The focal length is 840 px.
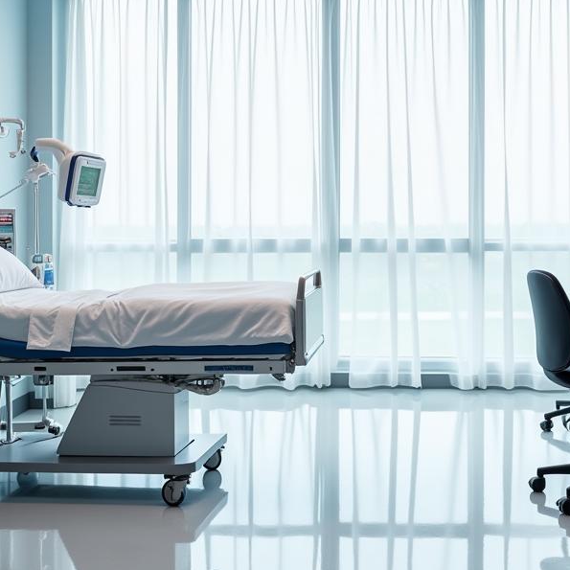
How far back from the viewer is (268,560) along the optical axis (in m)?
3.03

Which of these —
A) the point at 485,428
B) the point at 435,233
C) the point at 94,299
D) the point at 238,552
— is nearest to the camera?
the point at 238,552

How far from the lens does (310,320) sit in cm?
360

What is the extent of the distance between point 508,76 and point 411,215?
1.14 metres

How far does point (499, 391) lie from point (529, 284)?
2191mm

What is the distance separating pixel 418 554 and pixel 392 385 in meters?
2.72

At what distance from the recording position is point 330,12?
5.66m

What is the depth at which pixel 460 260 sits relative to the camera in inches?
225

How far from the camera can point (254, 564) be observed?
299 centimetres

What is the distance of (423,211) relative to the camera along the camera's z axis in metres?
5.68

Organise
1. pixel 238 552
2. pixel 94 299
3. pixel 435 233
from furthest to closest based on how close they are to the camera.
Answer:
pixel 435 233, pixel 94 299, pixel 238 552

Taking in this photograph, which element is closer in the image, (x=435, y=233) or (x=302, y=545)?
(x=302, y=545)

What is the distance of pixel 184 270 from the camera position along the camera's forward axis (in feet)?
19.0

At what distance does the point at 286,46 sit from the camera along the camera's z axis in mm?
5693

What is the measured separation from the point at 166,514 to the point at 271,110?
3.07m

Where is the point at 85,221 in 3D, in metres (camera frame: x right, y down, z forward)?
(-1.35, -0.43, 5.72)

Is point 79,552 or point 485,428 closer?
point 79,552

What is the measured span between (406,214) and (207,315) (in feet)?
8.34

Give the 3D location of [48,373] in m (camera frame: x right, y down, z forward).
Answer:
(-1.01, 0.38, 3.62)

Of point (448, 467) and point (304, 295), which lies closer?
point (304, 295)

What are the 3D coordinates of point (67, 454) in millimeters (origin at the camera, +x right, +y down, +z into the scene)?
(-978, 762, 3826)

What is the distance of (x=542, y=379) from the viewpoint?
225 inches

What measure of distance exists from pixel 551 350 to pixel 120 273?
320 centimetres
